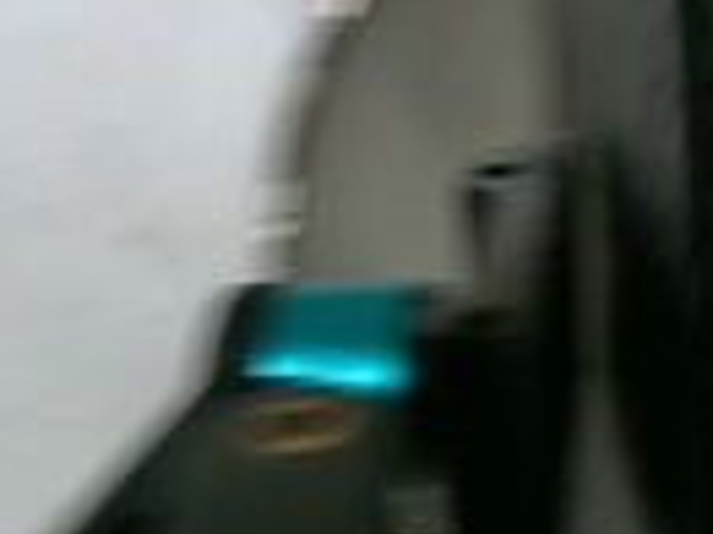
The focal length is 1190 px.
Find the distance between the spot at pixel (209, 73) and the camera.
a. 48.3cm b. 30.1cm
b
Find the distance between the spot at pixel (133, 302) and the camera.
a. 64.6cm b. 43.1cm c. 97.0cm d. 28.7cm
d
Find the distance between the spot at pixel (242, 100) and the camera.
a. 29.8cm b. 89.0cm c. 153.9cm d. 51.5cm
a
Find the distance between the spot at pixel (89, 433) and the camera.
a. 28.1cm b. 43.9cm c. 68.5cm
a
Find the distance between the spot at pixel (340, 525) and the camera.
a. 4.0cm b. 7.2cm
b
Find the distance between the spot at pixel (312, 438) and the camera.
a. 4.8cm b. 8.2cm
b
